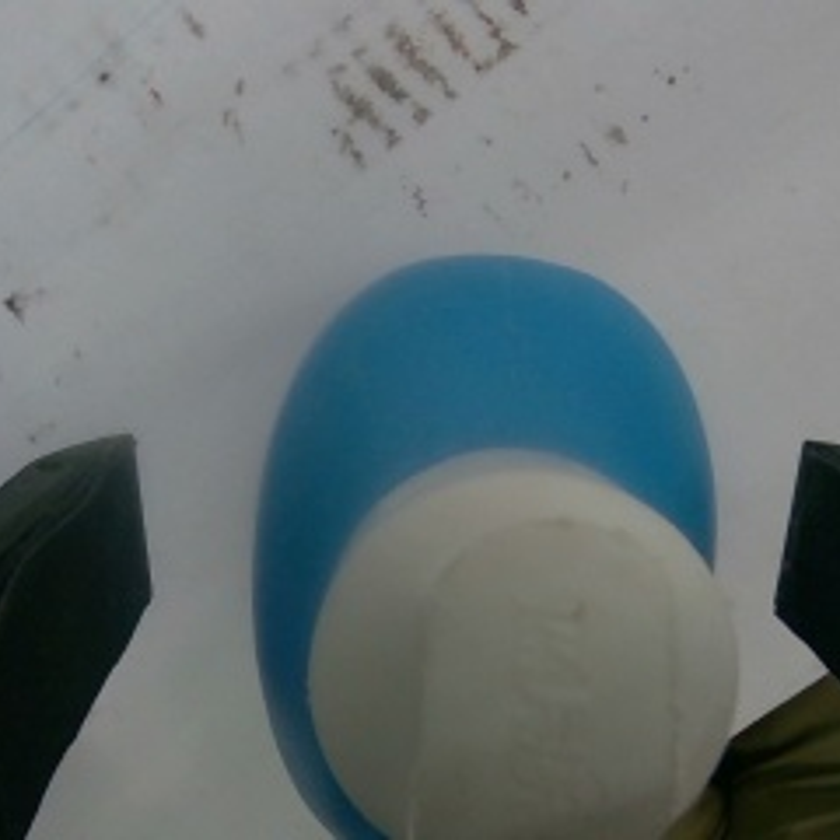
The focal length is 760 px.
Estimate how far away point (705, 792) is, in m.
0.443
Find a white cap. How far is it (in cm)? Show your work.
Location: (523, 670)
Edges: (313, 645), (733, 645)
Span in pixels = 733 - 313 = 420 px
Physical span: about 3.1 cm
Distance = focal length * physical span / span in pixels = 760 * 3.1 / 420 = 5.6 cm
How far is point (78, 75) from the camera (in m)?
0.232
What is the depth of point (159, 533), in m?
0.250
